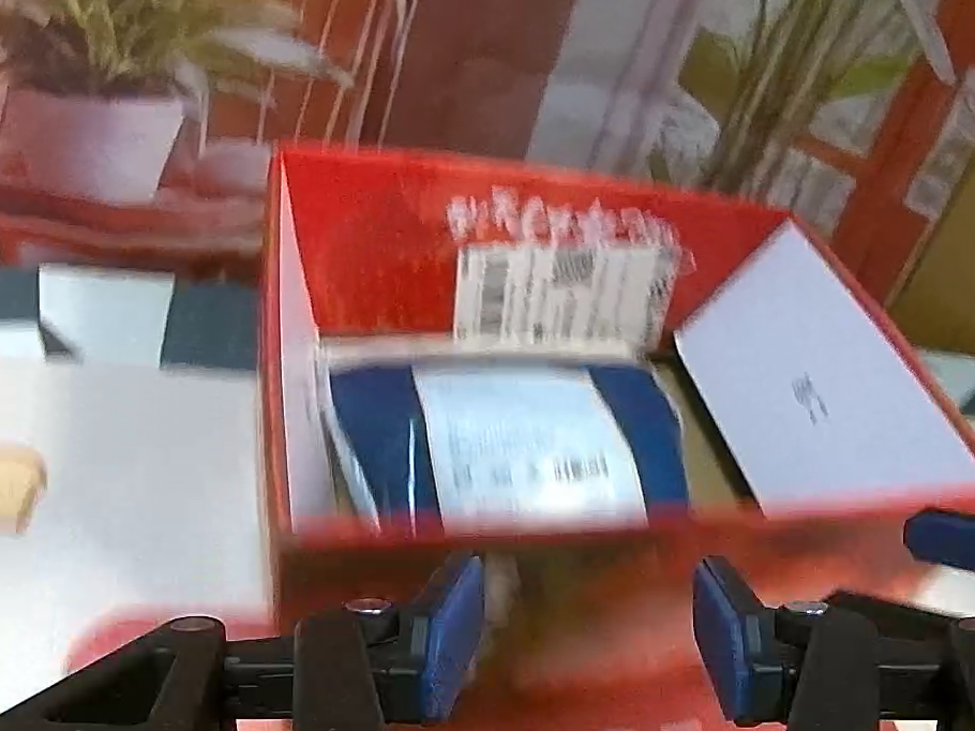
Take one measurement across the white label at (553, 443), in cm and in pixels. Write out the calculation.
Physical span: about 8.6 cm
Edge pixels: (429, 445), (626, 442)
Apparent span = sqrt((626 - 429)^2 + (445 - 442)^2) = 197 px
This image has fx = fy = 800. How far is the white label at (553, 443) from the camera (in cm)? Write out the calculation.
Distance from the camera = focal length * physical span / apparent span = 800 * 8.6 / 197 = 34.9 cm
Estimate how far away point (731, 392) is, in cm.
44.4
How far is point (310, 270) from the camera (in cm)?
37.6
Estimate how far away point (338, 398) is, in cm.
33.9
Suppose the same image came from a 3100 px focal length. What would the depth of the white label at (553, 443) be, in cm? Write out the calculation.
Distance from the camera = focal length * physical span / apparent span = 3100 * 8.6 / 197 = 135.3 cm
